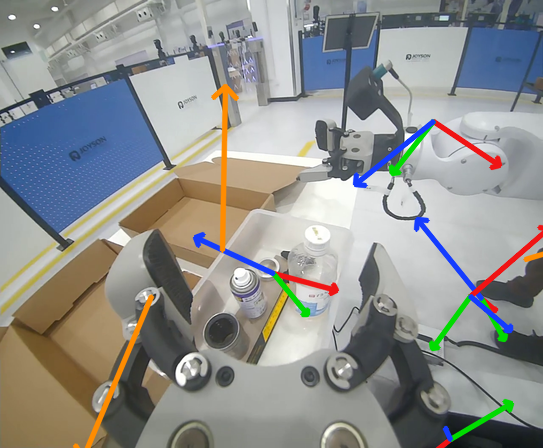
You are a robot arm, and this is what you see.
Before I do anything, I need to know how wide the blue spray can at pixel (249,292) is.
About 1.5 inches
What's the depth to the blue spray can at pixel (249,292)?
About 11.3 inches
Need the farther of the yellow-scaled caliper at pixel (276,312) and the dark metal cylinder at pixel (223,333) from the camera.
The yellow-scaled caliper
